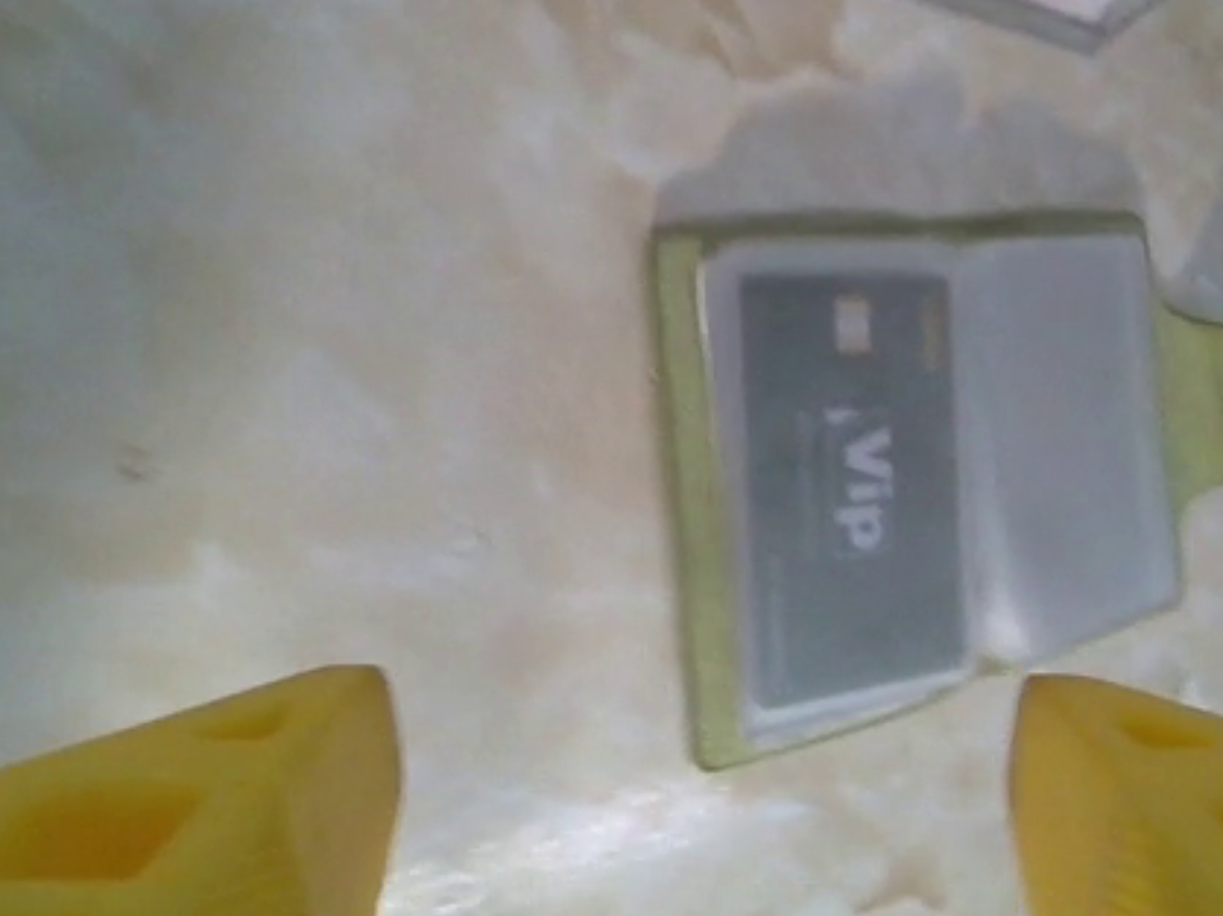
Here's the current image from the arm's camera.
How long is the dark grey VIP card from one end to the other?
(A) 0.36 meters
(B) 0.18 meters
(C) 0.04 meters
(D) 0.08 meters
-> D
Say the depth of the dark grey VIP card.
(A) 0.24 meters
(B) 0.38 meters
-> A
